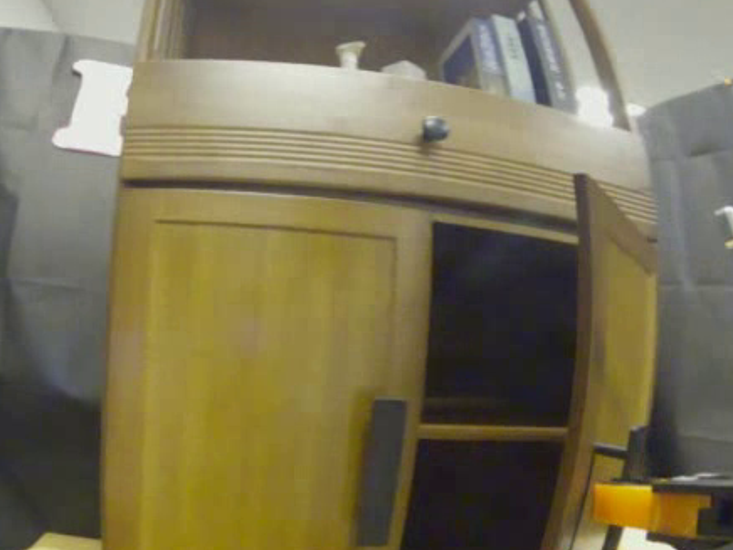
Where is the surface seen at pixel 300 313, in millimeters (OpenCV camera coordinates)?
(-59, 39, 478)

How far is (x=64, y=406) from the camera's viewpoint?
83.2 centimetres

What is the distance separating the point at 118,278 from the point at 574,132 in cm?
53.1

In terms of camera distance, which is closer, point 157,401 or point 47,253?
point 157,401

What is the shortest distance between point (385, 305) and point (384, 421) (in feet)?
0.398

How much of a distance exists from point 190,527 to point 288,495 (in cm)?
9.9

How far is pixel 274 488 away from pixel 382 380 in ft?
0.501

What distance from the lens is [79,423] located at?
0.837 m

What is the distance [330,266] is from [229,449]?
0.210 m

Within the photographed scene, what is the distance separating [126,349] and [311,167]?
0.253 m

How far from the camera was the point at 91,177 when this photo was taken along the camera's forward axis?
93.1cm

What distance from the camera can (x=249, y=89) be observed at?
48.7 cm

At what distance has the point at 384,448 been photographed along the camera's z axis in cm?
47.3

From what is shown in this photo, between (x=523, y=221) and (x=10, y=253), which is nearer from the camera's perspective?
(x=523, y=221)

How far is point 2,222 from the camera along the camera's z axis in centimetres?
83.9

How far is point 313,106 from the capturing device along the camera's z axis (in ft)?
1.655

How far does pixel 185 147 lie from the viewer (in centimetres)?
45.9

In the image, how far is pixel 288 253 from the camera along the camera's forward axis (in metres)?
0.480

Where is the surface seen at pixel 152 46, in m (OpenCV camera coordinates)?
(-0.211, -0.301, 0.519)

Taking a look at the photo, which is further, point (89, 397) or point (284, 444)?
point (89, 397)

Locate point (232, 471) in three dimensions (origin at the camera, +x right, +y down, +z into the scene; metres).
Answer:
(-0.116, 0.201, 0.443)
